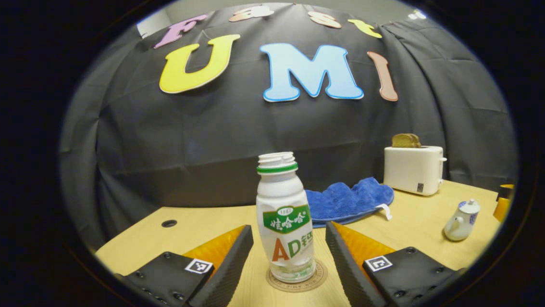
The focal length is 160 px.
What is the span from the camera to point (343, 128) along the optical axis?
47.6cm

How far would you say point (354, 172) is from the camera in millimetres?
494

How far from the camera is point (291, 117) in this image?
44.4 cm

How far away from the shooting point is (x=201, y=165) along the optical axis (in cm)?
43.9

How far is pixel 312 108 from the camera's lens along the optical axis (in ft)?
1.484

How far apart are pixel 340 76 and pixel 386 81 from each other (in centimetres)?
26.8

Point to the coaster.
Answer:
(297, 282)

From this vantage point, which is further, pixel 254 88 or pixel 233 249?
pixel 254 88

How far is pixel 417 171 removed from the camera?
253 millimetres

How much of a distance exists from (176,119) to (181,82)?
144mm

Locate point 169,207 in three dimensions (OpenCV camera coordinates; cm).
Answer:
(-39.0, 21.6, 44.4)

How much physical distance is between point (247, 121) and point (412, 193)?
522 millimetres

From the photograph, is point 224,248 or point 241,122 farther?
point 241,122

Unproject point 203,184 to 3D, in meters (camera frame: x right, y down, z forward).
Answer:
(-0.224, 0.110, 0.450)

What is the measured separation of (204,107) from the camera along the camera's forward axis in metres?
0.406

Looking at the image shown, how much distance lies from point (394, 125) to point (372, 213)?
504 mm

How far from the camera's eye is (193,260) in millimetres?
66

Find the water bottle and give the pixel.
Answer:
(285, 220)

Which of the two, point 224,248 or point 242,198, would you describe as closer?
point 224,248
